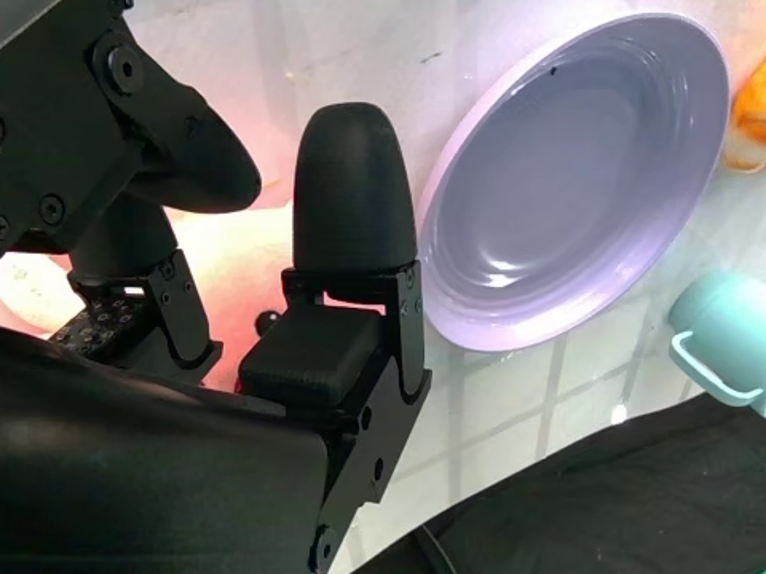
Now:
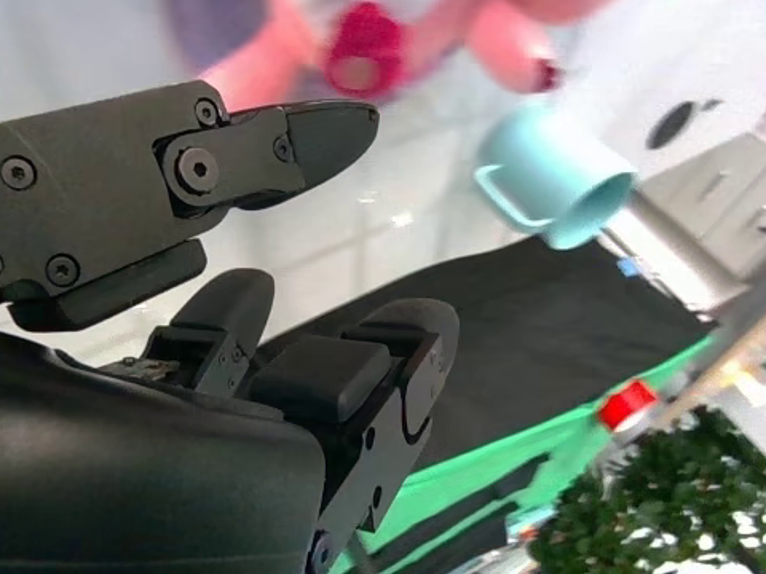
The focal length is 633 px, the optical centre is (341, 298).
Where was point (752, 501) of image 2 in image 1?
out of view
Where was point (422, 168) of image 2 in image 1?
[610, 336]
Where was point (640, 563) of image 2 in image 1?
out of view
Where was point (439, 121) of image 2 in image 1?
[631, 293]
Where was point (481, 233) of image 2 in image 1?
[659, 391]
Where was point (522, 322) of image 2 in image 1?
[686, 472]
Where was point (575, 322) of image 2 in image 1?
[746, 472]
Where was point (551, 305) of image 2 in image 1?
[716, 452]
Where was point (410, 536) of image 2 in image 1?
out of view
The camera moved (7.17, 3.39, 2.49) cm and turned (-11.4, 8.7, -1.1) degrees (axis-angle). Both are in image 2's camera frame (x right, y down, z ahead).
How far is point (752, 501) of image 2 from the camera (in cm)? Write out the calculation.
Match in image 1: out of view, so can't triangulate
Depth ≈ 373.0 cm
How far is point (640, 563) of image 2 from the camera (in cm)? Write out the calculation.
Match in image 1: out of view, so can't triangulate
Depth ≈ 394.4 cm
